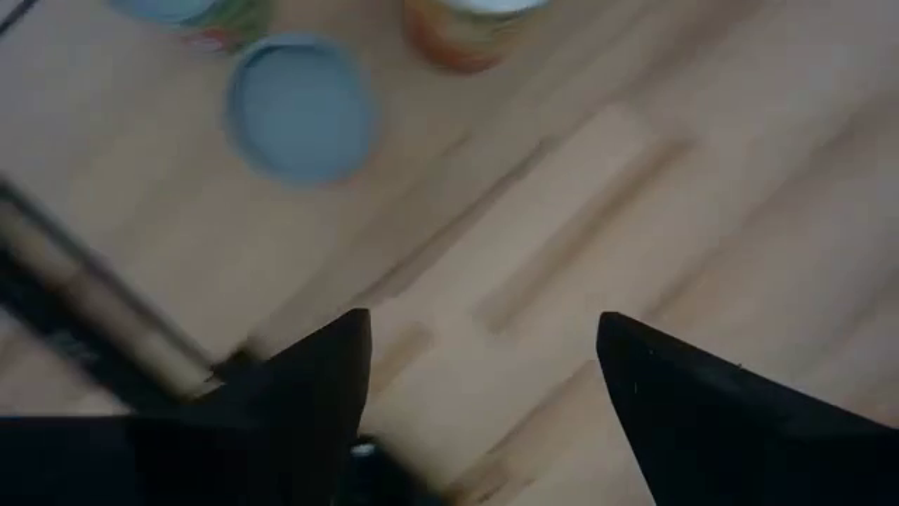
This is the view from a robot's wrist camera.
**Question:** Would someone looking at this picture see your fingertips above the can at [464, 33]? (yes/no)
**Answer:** No.

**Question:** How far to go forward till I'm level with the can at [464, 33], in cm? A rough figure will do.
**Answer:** I'd say 11 cm.

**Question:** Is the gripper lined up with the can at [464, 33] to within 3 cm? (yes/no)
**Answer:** no

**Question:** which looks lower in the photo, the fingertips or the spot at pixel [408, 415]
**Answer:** The spot at pixel [408, 415] is lower in the photo.

